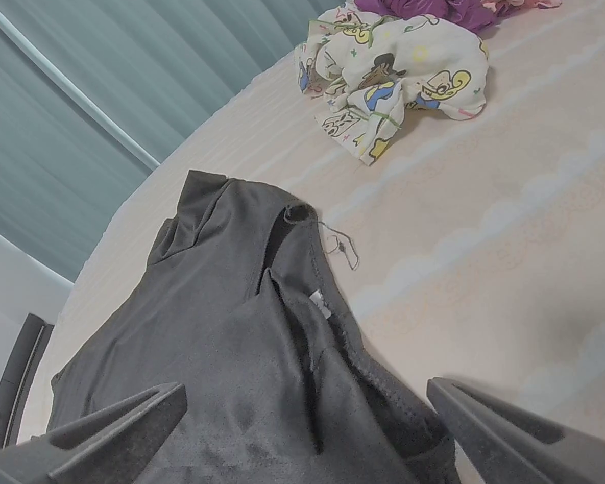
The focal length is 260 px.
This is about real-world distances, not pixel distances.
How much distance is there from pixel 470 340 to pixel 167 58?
163.7 centimetres

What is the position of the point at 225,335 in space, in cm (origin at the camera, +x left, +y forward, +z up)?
(5.1, 16.6, -6.2)

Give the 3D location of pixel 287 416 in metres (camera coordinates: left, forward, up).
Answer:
(0.007, 0.105, -0.078)

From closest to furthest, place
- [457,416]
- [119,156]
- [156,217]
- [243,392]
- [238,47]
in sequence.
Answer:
1. [457,416]
2. [243,392]
3. [156,217]
4. [238,47]
5. [119,156]

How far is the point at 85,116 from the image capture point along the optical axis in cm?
120.2

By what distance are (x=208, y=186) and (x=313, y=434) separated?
0.297 metres

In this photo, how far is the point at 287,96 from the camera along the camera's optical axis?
48.7 cm

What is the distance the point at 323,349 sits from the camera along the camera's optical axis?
12.6 cm

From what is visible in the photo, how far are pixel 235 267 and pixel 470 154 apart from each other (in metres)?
0.190

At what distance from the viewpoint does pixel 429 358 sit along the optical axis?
99mm

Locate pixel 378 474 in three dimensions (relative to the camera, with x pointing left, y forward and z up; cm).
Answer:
(-2.9, 7.6, -8.6)

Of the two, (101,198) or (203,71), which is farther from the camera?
(101,198)

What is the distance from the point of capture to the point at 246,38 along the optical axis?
3.806ft

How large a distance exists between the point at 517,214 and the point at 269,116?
17.62 inches

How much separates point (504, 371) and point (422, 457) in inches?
1.74

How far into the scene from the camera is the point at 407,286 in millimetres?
126

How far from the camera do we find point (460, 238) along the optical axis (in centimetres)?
12.3

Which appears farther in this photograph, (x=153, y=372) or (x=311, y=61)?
(x=311, y=61)

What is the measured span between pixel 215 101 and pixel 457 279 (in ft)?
5.141

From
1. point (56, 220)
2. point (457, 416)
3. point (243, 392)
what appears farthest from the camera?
point (56, 220)

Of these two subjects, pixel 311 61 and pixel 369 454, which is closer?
pixel 369 454

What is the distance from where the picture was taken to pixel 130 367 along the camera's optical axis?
22.2 cm

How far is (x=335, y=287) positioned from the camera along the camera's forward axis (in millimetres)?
149
